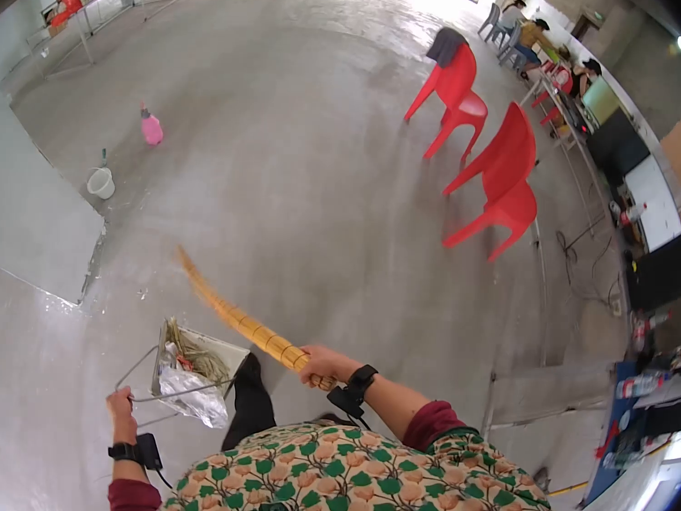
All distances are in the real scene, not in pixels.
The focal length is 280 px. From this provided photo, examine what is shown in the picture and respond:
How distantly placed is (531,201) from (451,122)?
2.282 feet

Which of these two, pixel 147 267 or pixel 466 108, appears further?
pixel 466 108

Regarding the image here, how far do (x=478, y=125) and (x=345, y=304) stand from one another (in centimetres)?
137.6

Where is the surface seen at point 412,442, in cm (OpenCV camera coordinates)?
(10.8, 26.2, 32.3)

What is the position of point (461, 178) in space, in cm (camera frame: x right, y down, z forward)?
(70.5, -44.0, 148.0)

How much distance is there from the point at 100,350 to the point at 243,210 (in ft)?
3.552

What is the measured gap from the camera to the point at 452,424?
1.004 feet

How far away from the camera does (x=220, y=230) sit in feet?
4.137

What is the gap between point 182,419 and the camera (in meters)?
0.833

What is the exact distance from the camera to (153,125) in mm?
1282

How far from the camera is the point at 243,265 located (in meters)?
1.217

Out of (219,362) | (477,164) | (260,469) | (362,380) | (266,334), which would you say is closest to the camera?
(260,469)

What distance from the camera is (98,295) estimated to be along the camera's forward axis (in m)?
1.064

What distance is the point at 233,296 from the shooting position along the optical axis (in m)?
1.139

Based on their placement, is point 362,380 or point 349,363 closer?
point 362,380

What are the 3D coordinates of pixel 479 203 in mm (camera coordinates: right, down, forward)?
(896, -331, 1631)

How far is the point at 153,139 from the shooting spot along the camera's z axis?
1351 mm

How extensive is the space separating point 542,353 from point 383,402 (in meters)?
1.670

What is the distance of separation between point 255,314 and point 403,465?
1.055 meters

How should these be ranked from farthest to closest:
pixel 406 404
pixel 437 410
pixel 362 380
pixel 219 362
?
pixel 219 362 > pixel 362 380 > pixel 406 404 > pixel 437 410

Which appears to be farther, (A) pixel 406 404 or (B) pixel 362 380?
(B) pixel 362 380

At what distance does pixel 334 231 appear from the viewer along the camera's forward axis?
1.415 meters

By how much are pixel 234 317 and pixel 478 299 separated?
1.332 metres
